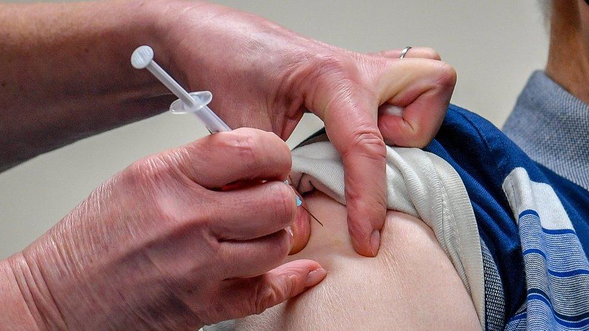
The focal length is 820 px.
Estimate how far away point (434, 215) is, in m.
0.400
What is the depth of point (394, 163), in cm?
41.8
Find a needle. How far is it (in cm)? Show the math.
Location: (301, 202)
Edge pixels: (286, 179), (321, 225)
Span in pixels = √((321 - 286)² + (225 - 179)²) = 58 px
Real span ≈ 2.8 cm
Depth = focal length · real span / span in pixels = 820 · 2.8 / 58 = 39.6 cm
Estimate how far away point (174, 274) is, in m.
0.346
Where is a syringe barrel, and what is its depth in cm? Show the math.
Location: (211, 120)
Edge pixels: (198, 110), (230, 130)
Span in pixels = √((230 - 198)² + (130 - 110)²) = 38 px
Real span ≈ 1.7 cm
Depth = focal length · real span / span in pixels = 820 · 1.7 / 38 = 36.7 cm
